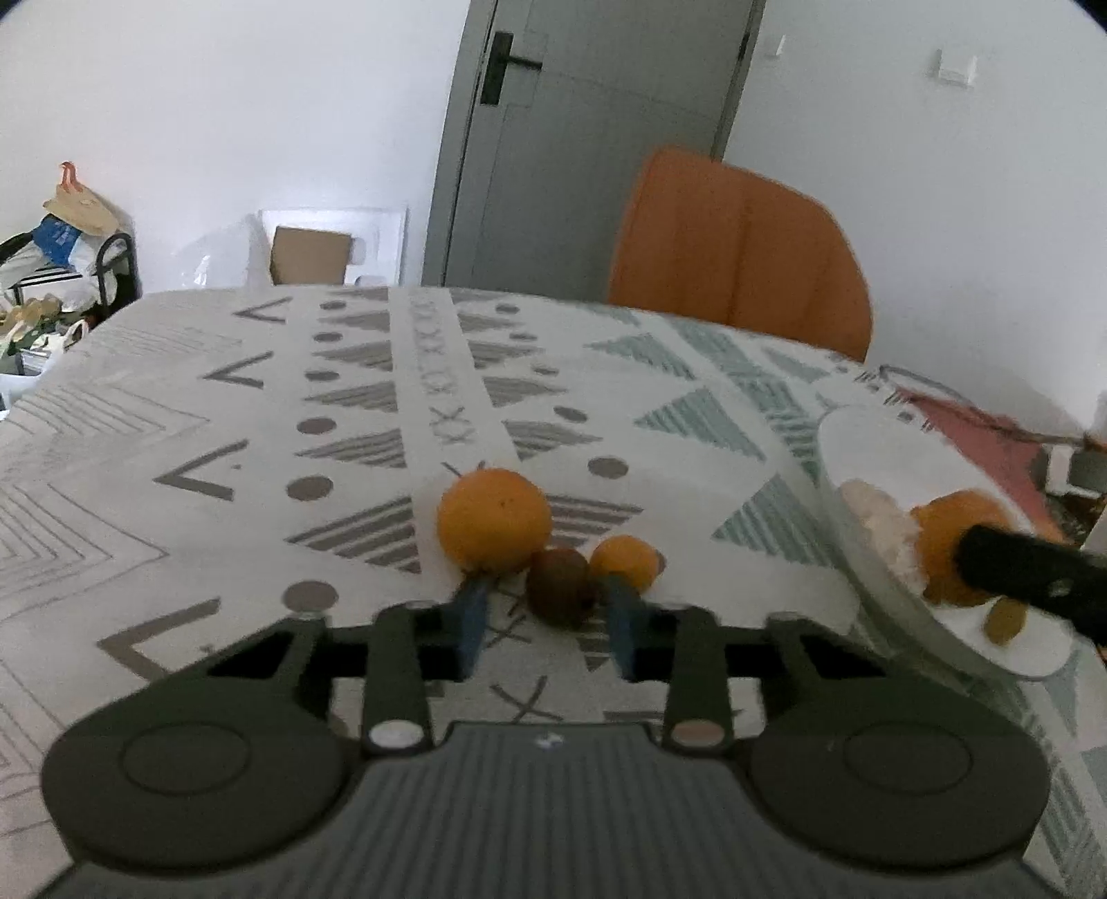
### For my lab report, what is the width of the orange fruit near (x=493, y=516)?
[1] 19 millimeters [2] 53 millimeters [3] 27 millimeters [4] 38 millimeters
4

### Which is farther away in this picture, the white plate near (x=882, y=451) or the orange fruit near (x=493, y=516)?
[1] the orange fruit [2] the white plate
2

